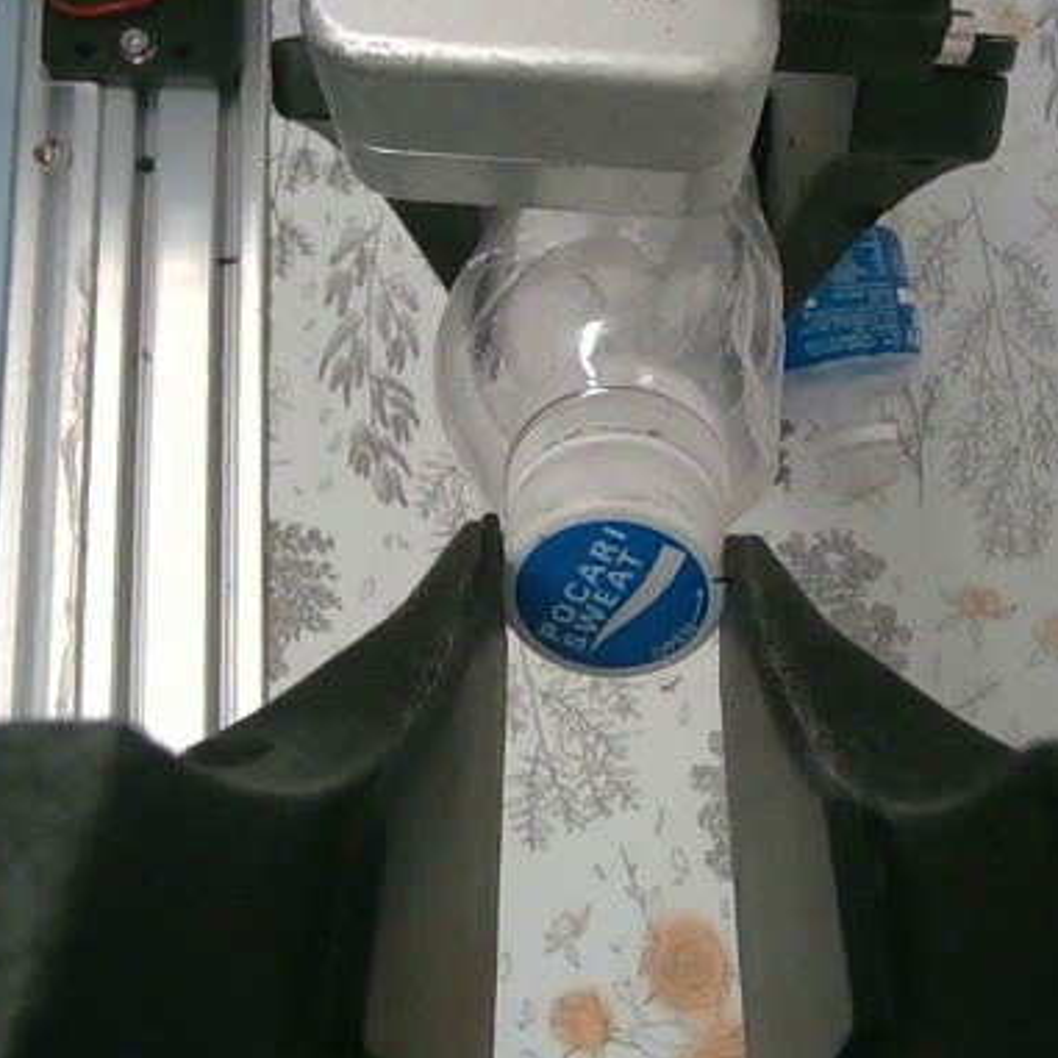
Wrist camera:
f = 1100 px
| the blue label at pixel (615, 598) width (real) (mm) | 23 |
| the bottle cap at pixel (615, 509)_width (mm) | 26 |
